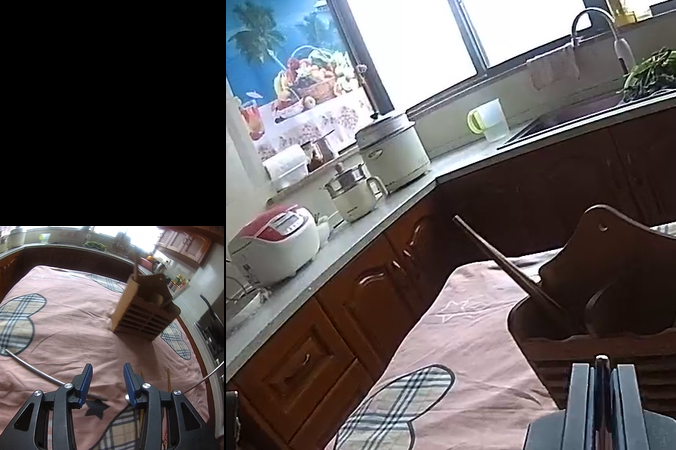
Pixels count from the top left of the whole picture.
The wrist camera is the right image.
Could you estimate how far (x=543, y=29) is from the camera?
2.06 metres

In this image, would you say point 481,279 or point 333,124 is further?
point 333,124

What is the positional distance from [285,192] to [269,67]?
0.69 meters

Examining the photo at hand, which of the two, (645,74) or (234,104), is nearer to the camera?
(645,74)

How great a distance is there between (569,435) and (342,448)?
54.6 centimetres

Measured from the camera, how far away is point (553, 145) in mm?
1475

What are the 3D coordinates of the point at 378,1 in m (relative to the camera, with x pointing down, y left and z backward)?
(-1.258, 0.495, -2.422)

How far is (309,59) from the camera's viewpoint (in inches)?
90.34

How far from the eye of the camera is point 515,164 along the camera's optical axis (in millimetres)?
1582

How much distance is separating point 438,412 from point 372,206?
135.9 centimetres

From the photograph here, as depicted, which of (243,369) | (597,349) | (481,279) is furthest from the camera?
(243,369)

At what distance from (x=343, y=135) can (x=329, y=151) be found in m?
0.27

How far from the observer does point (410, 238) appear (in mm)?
1631

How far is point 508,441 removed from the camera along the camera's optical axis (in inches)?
15.97

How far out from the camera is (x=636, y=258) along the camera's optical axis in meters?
0.32

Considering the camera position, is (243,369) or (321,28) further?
(321,28)

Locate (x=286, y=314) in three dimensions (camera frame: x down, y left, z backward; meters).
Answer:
(0.227, 0.462, -1.191)

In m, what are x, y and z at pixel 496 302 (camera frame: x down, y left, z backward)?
(0.116, -0.067, -0.684)

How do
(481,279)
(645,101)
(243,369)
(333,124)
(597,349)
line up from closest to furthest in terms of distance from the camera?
(597,349), (481,279), (243,369), (645,101), (333,124)

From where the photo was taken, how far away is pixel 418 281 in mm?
1604

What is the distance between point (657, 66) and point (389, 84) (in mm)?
1650

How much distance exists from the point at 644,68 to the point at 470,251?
0.96 m

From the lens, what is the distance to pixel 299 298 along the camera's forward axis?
1235mm
